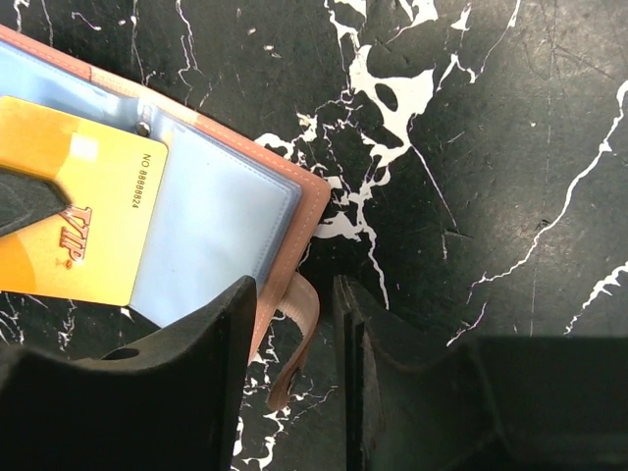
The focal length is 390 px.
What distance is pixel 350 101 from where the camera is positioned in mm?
127

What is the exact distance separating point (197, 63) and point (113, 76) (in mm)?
36

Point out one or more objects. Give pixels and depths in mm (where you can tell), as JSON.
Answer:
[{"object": "clear pocket", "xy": [221, 231]}, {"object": "orange card", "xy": [79, 231], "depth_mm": 156}]

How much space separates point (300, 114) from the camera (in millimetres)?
134

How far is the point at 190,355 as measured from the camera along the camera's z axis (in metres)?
0.071

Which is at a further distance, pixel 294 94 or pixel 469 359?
pixel 294 94

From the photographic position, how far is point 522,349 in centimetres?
3.4

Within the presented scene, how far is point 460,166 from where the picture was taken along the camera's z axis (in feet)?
0.408

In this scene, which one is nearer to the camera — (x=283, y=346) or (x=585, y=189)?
(x=585, y=189)

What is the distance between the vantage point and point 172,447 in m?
0.064

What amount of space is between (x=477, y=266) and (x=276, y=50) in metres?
0.101

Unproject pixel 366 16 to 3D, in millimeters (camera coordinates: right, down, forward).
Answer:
(16, -68, 116)

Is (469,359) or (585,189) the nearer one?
(469,359)

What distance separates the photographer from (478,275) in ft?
0.448

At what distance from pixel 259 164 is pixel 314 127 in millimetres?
25

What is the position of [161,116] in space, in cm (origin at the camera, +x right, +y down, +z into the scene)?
(-5.8, -4.6, 14.4)

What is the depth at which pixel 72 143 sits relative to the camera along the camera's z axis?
138 millimetres

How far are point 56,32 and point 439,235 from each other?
16.8cm
